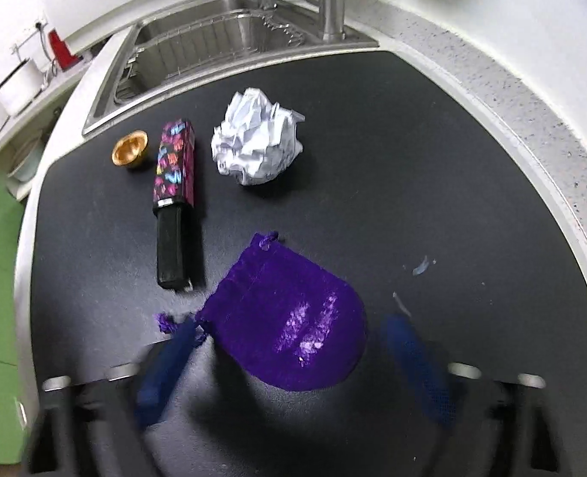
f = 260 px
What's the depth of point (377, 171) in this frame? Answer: 6.6 in.
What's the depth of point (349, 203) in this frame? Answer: 6.1 in.
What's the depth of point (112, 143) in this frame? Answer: 8.0 in.
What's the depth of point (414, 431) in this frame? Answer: 3.7 in.
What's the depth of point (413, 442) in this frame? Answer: 3.6 in.
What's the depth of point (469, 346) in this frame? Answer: 4.4 in.
